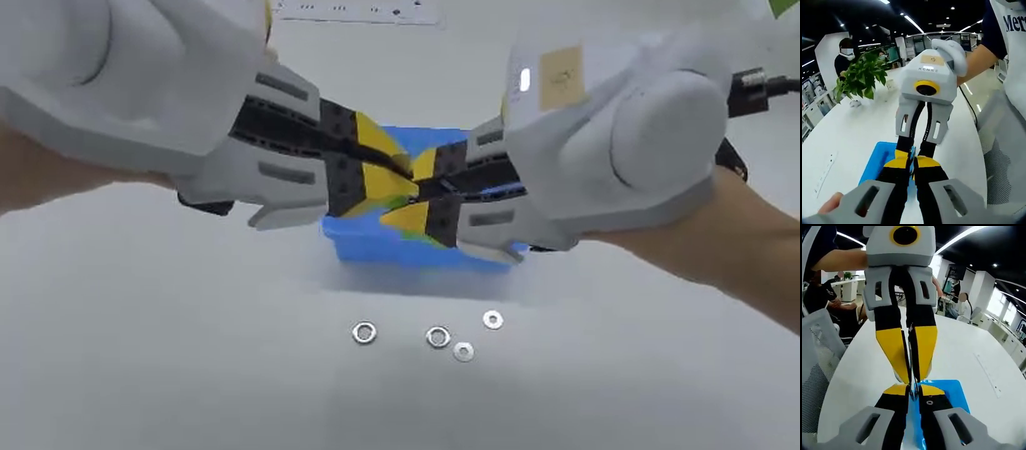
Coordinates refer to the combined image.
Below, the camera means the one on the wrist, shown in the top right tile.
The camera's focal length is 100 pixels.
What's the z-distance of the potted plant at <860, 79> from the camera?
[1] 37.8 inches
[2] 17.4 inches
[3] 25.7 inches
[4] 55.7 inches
[2] 17.4 inches
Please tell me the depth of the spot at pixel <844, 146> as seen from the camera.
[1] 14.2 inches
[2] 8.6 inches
[1] 14.2 inches
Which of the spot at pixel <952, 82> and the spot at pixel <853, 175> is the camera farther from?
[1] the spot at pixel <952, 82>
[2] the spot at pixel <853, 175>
[2] the spot at pixel <853, 175>
